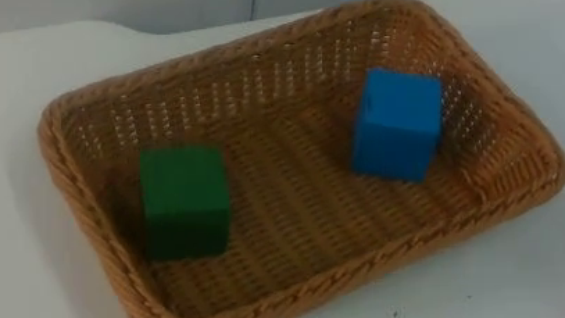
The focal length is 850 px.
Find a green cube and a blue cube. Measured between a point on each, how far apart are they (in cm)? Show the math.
Green cube: at (182, 179), depth ≈ 49.4 cm
Blue cube: at (397, 121), depth ≈ 53.9 cm
Gap in the image plane ≈ 13.8 cm
Depth gap = 53.9 − 49.4 = 4.5 cm
Distance = √(gap in the image plane² + depth gap²) = √(13.8² + 4.5²) = 14.5 cm
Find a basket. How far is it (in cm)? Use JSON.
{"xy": [317, 229], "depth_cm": 54.9}
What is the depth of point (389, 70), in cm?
62.0
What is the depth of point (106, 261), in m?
0.46
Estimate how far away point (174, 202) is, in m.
0.48
